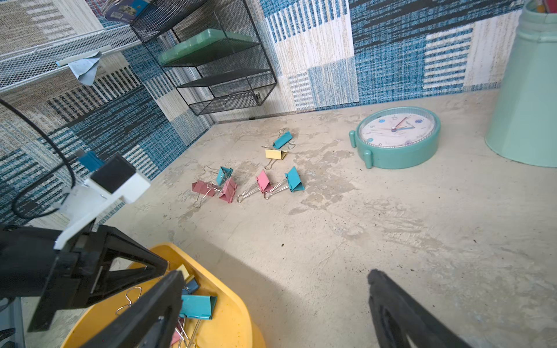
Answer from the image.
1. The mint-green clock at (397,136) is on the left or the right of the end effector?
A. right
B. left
A. right
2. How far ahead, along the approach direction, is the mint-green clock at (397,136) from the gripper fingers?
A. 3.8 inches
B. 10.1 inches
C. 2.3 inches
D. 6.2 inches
B. 10.1 inches
